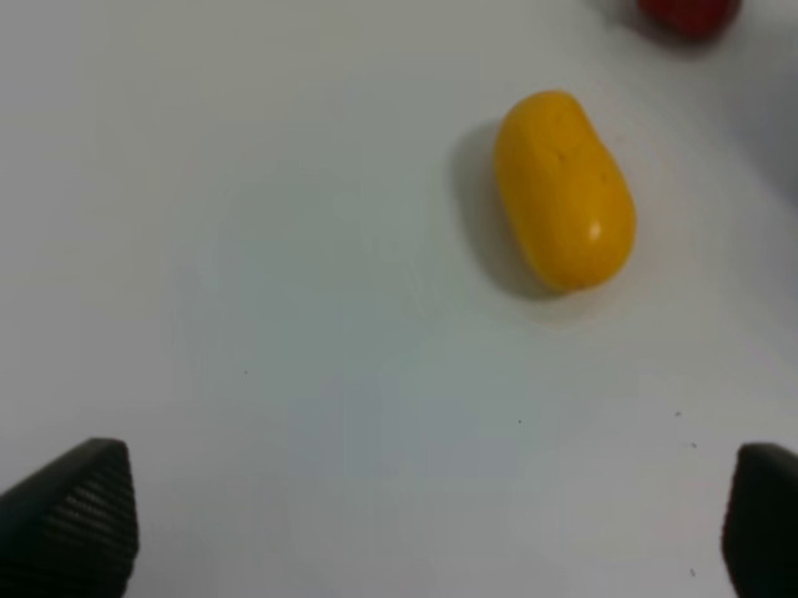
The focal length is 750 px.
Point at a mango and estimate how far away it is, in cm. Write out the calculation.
Position in the image: (562, 189)
Endpoints: (532, 95), (595, 285)
Size in the image = sqrt((595 - 532)^2 + (285 - 95)^2) = 200 px
Physical size ≈ 10.4 cm
Distance = focal length * physical size / size in the image = 750 * 10.4 / 200 = 39.0 cm
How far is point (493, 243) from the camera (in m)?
0.410
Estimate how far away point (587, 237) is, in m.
0.356
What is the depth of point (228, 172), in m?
0.427
